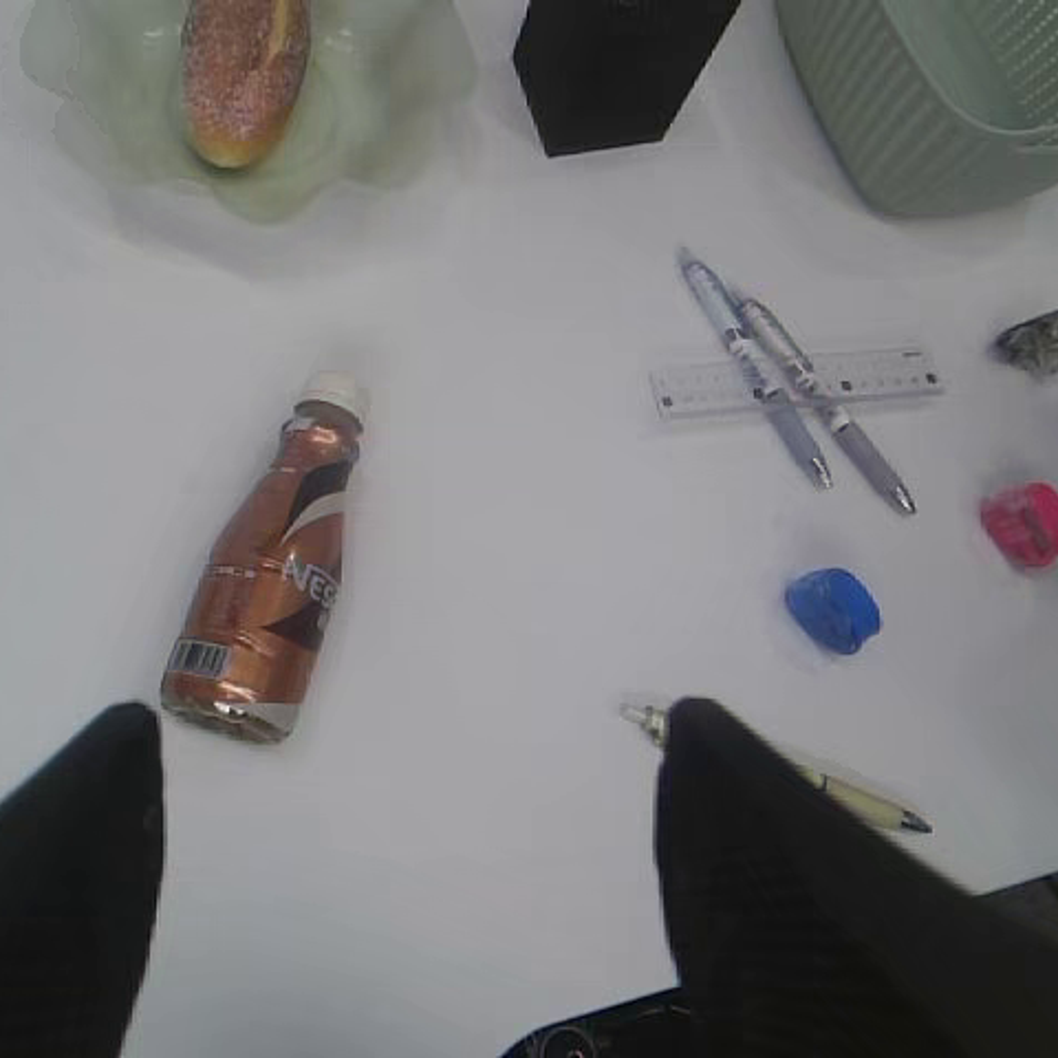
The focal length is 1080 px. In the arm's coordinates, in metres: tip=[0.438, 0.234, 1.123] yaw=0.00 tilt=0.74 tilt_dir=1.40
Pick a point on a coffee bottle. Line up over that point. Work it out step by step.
Coffee bottle: pixel (274, 589)
Spot straight below the gripper: (267, 868)
Gap right in the image ~ -0.004 m
Gap up in the image ~ 0.105 m
Image right, in the arm's axes = (cos(yaw), sin(yaw)) = (cos(0.00), sin(0.00)) = (1.000, 0.000)
Image up, in the arm's axes = (-sin(yaw), cos(yaw)) = (0.000, 1.000)
Move = gap right * image right + gap up * image up = -0.004 * (1.000, 0.000) + 0.105 * (0.000, 1.000) = (-0.004, 0.105) m
Goal = tip + move = (0.438, 0.234) + (-0.004, 0.105) = (0.434, 0.339) m
Length of the move = sqrt((-0.004)**2 + 0.105**2) = 0.105 m
Lined up before moving (within 0.02 m)? 0.105 >= 0.02, so no
